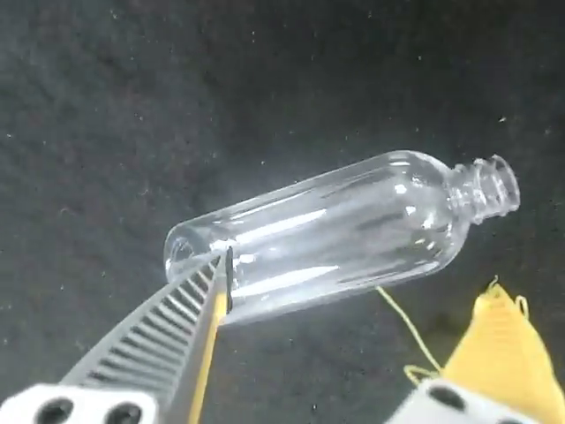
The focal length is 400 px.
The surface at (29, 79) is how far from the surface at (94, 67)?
2.8 cm

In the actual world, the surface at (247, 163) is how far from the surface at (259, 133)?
1.3 cm

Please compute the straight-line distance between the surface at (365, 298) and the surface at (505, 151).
7.8 cm

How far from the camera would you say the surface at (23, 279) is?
19.3 cm

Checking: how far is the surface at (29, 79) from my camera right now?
15.4 cm

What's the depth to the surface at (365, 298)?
17.1 cm

